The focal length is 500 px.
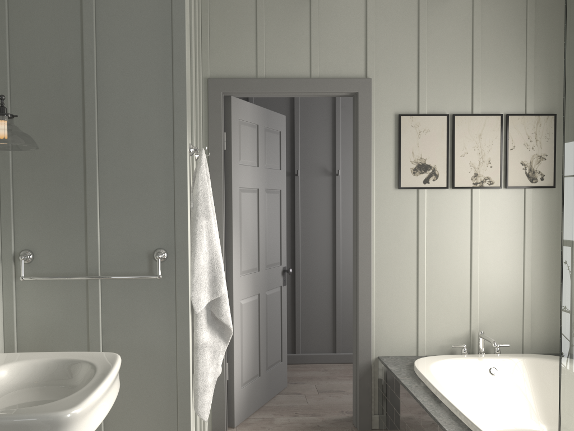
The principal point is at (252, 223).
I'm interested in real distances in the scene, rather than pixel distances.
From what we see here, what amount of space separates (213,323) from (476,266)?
1812 millimetres

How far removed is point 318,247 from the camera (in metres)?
4.41

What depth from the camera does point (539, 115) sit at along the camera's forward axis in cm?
308

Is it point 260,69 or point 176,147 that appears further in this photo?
point 260,69

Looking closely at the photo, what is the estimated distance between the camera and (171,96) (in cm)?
202

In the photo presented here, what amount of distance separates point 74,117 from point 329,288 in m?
2.97

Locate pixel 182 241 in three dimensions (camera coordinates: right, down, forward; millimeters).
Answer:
(-287, 73, 2038)

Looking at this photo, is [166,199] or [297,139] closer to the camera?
[166,199]

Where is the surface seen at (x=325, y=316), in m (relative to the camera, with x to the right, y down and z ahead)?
(0.66, 0.84, 4.43)

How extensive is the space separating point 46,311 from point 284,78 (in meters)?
1.90

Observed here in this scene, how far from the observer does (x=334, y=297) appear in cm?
443

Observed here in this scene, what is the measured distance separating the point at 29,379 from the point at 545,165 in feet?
10.1

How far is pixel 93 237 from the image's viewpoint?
6.63ft

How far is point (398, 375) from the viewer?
278 centimetres

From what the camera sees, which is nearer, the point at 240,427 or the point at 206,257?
the point at 206,257

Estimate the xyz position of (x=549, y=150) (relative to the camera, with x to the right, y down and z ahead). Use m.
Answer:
(1.85, -0.46, 3.09)

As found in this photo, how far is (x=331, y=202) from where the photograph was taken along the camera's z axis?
173 inches

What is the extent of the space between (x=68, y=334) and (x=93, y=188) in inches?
24.1

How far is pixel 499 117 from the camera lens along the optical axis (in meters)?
3.08

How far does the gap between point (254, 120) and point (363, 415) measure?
203cm

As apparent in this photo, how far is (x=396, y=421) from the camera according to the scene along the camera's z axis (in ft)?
9.14

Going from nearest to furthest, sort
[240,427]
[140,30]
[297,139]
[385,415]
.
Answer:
[140,30] → [385,415] → [240,427] → [297,139]

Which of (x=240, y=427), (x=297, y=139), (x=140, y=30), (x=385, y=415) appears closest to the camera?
(x=140, y=30)
